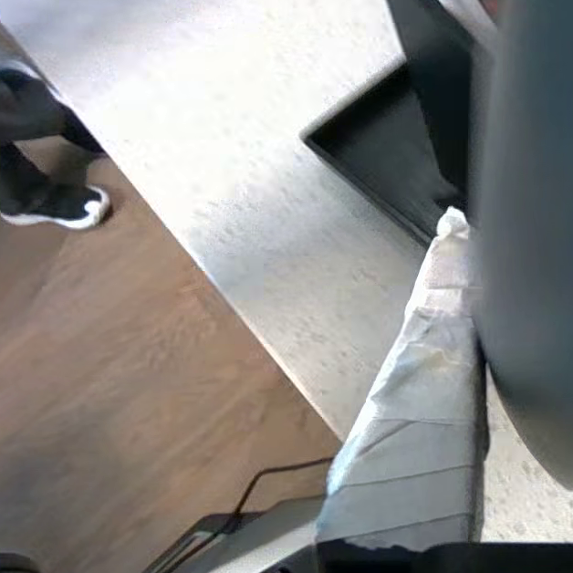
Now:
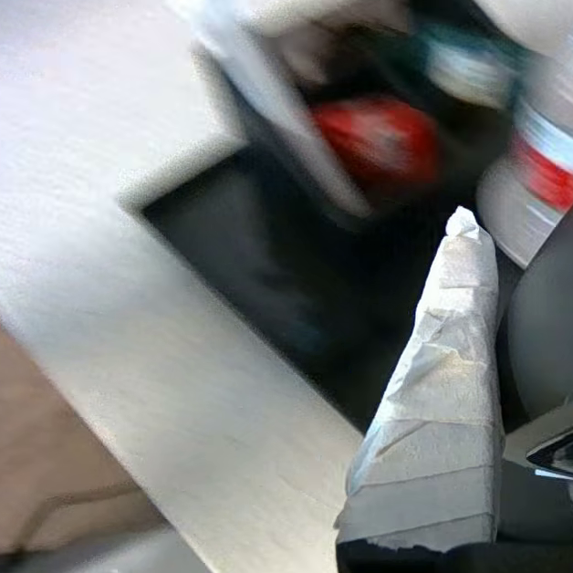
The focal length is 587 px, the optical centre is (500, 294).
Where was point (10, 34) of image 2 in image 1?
[195, 2]
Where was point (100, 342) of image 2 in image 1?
[284, 280]
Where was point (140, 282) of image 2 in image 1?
[318, 217]
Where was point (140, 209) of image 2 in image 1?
[316, 139]
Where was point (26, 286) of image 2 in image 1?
[214, 230]
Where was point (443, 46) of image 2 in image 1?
out of view
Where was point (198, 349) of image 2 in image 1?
[378, 282]
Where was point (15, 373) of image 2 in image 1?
[228, 357]
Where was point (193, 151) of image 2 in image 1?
[362, 84]
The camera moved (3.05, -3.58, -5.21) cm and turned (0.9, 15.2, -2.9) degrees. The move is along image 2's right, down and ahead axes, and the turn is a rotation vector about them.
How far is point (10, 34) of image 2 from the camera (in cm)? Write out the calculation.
Match in image 1: (195, 2)
Lens distortion: too large to triangulate
Depth ≈ 39.4 cm
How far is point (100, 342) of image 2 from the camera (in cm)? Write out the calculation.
Match in image 1: (284, 280)
Lens distortion: small
Without the rotation = (284, 280) rotated by (-0.9, -15.2, 2.9) degrees = (84, 271)
Disparity in y = 271 - 342 = -71 px
Pixels from centre = 271 - 294 = -23 px
Depth = (focal length × move down - pixels from centre × move ahead) / disparity = (587 × (-3.58) - (-23) × (-5.21)) / (-71) = (-2101.46 - 119.83) / (-71) = -2221.29 / (-71) = 31.3 cm
